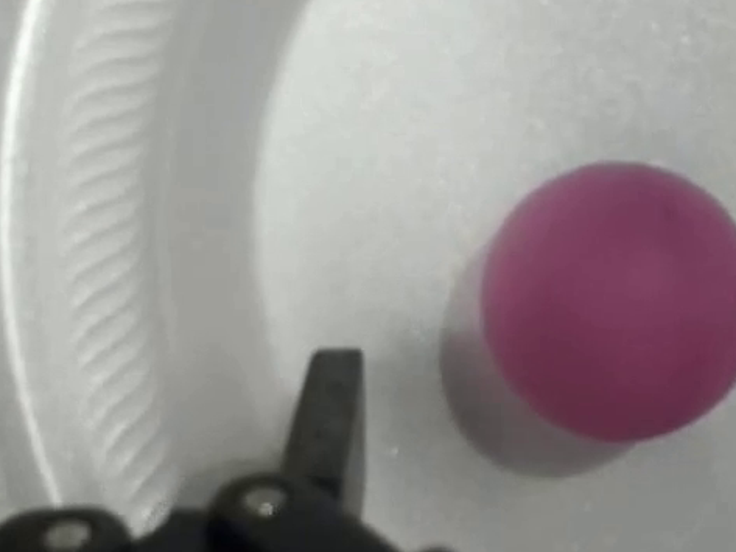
Out of the ball at (620,299) and the point at (304,549), closest to the camera is the point at (304,549).
From where the picture was taken, the point at (570,140) is about 173 millimeters away.
In camera coordinates, the point at (173,364) has a depth of 165 millimeters.
From the look of it, the point at (241,517) is 115 millimeters from the camera.
A straight line from the ball at (620,299) to the point at (570,140) would be 36 millimeters long.
